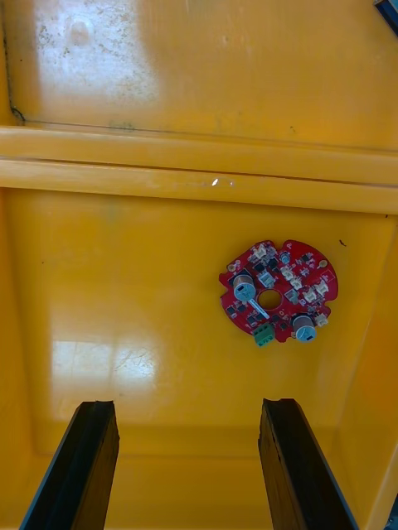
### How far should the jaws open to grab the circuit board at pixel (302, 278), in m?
I'd say 0.090 meters.

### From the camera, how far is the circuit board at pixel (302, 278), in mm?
Around 252 millimeters.

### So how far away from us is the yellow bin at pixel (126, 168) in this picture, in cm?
I'd say 17.1 centimeters.

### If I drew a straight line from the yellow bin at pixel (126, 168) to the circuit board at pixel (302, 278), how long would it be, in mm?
My estimate is 158 millimeters.

